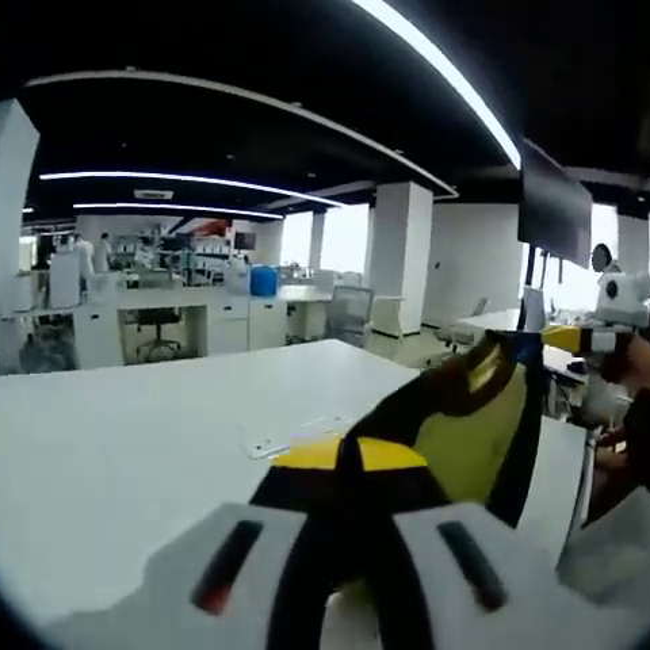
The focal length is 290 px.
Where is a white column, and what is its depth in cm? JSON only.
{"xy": [404, 203], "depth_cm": 430.8}
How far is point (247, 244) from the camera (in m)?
5.071
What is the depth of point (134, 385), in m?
0.689
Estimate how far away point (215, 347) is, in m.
2.271
